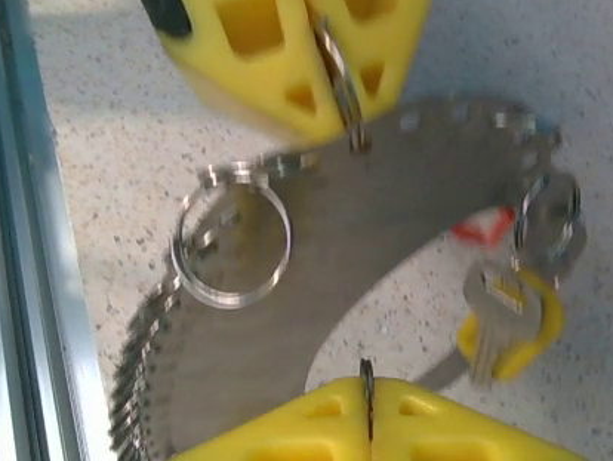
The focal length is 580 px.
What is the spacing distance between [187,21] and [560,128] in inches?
11.60

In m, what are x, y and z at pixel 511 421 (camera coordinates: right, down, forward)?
(0.091, 0.084, 0.253)

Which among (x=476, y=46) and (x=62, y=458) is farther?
(x=476, y=46)

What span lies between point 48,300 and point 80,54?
17.2cm

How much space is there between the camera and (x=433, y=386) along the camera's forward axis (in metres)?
0.264

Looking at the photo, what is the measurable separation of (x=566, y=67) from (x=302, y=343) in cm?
31.2

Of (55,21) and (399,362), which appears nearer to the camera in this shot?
(399,362)

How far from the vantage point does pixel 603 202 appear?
0.305 metres

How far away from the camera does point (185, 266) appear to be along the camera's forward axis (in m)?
0.111

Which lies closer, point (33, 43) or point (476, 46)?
point (476, 46)

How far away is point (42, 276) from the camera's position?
12.15 inches

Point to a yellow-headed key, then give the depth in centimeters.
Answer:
(510, 328), 14.2 centimeters

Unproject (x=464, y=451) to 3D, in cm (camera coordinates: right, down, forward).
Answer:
(1.9, 2.7, 7.1)

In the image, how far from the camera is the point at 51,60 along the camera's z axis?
384 mm

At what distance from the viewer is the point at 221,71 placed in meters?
0.097

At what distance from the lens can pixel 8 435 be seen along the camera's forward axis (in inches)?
10.58

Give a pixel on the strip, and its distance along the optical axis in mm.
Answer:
[391,211], 111 mm

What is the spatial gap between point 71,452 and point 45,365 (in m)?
0.044

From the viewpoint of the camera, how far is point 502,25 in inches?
14.94
